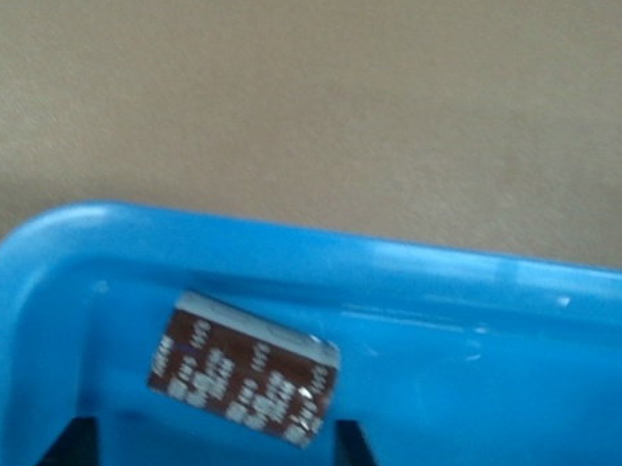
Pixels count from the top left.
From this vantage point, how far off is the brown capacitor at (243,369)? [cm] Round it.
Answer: 13 cm
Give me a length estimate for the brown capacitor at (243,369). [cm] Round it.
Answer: 4 cm
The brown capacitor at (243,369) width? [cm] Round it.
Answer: 3 cm
